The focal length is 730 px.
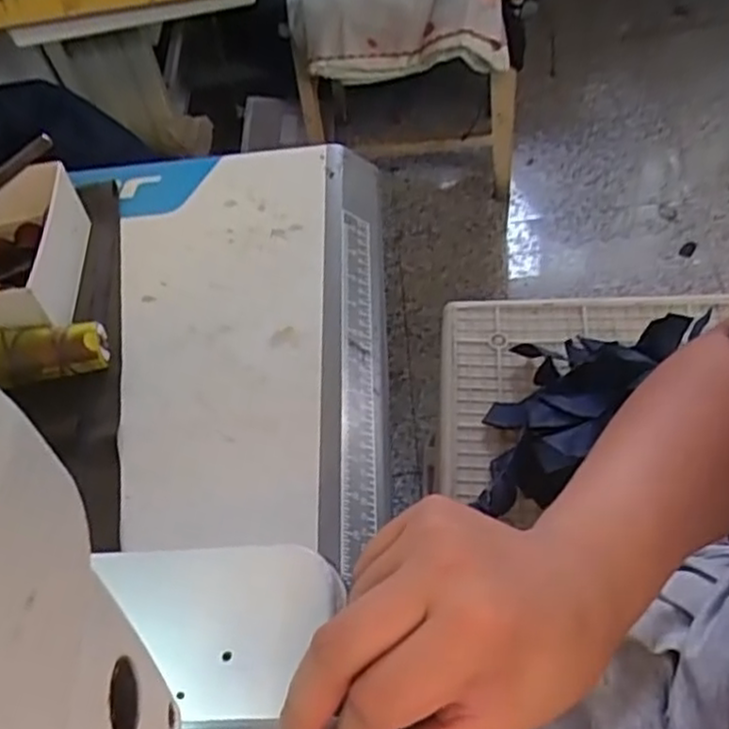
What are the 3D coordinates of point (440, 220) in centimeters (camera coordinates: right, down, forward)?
(16.4, -31.0, 170.8)

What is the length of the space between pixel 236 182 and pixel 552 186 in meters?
1.249

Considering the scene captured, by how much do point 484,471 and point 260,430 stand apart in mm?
444

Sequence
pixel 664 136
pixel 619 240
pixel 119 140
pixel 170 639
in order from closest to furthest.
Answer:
1. pixel 170 639
2. pixel 119 140
3. pixel 619 240
4. pixel 664 136

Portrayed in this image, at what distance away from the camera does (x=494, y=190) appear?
1732 millimetres

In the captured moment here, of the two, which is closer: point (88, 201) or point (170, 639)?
point (170, 639)

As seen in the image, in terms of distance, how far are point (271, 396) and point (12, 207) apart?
0.266m

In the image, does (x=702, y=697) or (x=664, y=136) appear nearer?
(x=702, y=697)

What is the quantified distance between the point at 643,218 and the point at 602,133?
24.5 cm

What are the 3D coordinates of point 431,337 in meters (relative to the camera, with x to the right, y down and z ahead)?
(0.131, -0.045, 1.494)

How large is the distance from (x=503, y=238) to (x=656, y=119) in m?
0.466

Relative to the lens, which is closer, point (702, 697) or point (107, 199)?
point (702, 697)

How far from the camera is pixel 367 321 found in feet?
1.718

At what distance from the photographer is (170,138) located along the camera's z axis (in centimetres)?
119.1

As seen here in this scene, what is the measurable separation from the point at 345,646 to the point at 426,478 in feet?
3.549

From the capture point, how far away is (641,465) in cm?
31.7

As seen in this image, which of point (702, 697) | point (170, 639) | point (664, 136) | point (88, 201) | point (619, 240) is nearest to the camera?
point (170, 639)

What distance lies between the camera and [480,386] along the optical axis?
92.8 centimetres

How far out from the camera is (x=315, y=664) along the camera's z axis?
0.708 ft

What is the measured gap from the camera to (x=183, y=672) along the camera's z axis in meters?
0.251

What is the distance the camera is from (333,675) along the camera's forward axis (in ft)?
0.699

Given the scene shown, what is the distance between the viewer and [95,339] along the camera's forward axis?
0.478 m

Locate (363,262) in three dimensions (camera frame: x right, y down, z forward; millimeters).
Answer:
(-3, -72, 556)
